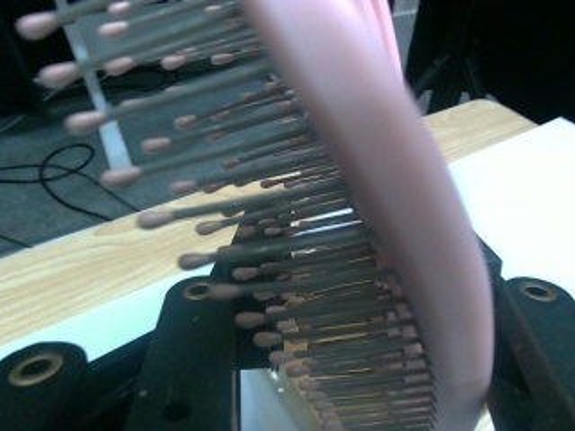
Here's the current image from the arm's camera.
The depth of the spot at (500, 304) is 0.072 metres.
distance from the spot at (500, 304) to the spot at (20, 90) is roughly 1.544 metres
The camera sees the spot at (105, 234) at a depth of 0.329 metres.
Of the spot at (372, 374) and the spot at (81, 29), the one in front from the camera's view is the spot at (372, 374).
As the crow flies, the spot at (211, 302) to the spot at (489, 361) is 0.050 metres.
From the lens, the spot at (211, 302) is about 0.072 metres away.
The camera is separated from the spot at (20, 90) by 1.271 metres.
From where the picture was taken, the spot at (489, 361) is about 0.066 metres away.
